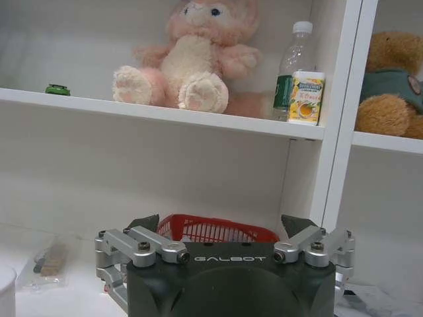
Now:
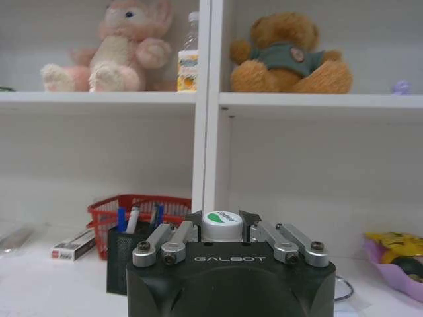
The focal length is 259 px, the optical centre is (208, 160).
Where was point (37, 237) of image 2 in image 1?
[73, 257]
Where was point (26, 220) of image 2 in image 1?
[52, 231]
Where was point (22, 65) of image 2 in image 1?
[61, 52]
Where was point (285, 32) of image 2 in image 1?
[403, 56]
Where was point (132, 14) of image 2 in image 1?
[219, 12]
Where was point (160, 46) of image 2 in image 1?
[254, 57]
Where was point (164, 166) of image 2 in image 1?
[223, 186]
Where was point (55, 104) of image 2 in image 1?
[133, 117]
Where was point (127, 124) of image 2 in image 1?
[184, 135]
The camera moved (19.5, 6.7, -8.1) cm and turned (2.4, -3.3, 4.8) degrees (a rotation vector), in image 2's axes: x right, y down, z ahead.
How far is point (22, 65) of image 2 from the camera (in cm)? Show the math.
Same point in image 1: (61, 52)
Lens distortion: small
Without the rotation = (61, 52) rotated by (-2.4, 3.3, -4.8) degrees = (75, 79)
Disparity in x = 75 - 22 = 53 px
Pixels from centre = 75 - 208 = -133 px
Depth = (focal length × move right - pixels from centre × move ahead) / disparity = (259 × 19.5 - (-133) × (-8.1)) / 53 = (5050.5 - 1077.3) / 53 = 3973.2 / 53 = 75.0 cm
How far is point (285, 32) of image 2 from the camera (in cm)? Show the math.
Same point in image 1: (403, 56)
Lens distortion: small
Without the rotation = (403, 56) rotated by (-2.4, 3.3, -4.8) degrees = (414, 47)
Disparity in x = 414 - 285 = 129 px
Pixels from centre = 414 - 208 = 206 px
Depth = (focal length × move right - pixels from centre × move ahead) / disparity = (259 × 19.5 - 206 × (-8.1)) / 129 = (5050.5 - (-1668.6)) / 129 = 6719.1 / 129 = 52.1 cm
